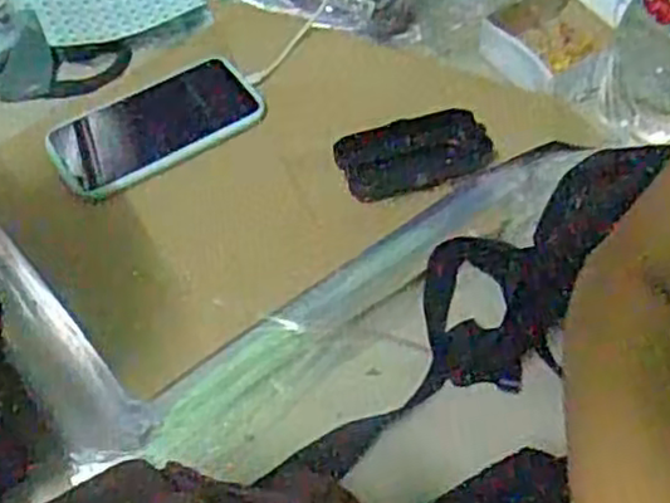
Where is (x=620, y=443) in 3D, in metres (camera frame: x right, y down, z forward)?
(0.103, 0.069, 0.311)

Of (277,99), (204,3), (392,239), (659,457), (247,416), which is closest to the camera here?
(659,457)

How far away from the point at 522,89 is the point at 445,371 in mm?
275

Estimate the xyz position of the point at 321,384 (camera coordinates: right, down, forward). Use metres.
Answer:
(-0.009, 0.088, 0.563)

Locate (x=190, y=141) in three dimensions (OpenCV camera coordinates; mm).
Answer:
(-114, -86, 662)

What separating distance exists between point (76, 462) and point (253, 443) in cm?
11.1

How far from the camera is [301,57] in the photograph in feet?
2.341

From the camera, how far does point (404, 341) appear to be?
578 millimetres

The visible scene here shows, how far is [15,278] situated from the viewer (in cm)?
60.0

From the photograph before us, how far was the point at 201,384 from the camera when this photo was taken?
557 millimetres

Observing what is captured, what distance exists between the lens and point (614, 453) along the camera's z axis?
0.311 meters

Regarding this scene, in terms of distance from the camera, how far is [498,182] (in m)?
0.647

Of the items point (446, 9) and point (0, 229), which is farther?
point (446, 9)

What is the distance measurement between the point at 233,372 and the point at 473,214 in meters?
0.214

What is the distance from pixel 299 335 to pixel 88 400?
145 millimetres

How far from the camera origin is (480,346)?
1.845ft

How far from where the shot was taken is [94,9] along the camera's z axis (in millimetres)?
749

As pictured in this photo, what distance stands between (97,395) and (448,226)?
0.898 feet

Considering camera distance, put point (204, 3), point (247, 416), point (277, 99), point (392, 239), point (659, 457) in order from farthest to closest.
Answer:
point (204, 3)
point (277, 99)
point (392, 239)
point (247, 416)
point (659, 457)

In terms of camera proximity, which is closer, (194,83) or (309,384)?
(309,384)

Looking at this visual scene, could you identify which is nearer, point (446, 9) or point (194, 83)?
point (194, 83)

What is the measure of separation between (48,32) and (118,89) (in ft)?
0.252

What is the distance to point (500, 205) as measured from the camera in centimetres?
63.6
